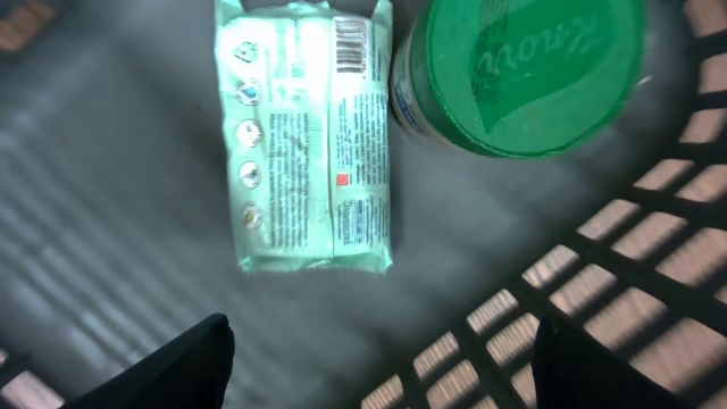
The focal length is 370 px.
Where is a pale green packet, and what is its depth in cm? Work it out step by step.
Pixel: (307, 135)
Endpoints: (224, 136), (386, 136)
Size in the image = 386 − 224 = 162 px
True size ≈ 7.3 cm
Distance = focal length × true size / size in the image = 370 × 7.3 / 162 = 16.7 cm
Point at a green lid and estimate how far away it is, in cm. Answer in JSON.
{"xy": [523, 74], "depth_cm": 10.6}
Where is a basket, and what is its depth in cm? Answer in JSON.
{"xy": [636, 261], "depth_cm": 15.2}
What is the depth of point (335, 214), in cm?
17.0
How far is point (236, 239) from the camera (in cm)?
17.4
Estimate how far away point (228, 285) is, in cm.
20.3
